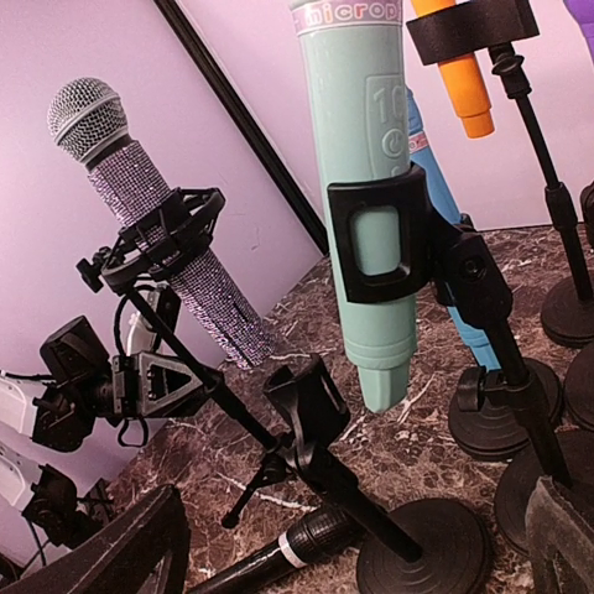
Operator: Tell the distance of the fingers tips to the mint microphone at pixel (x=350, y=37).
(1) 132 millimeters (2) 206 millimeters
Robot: 1
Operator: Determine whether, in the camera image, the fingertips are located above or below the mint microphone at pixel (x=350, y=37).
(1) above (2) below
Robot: 2
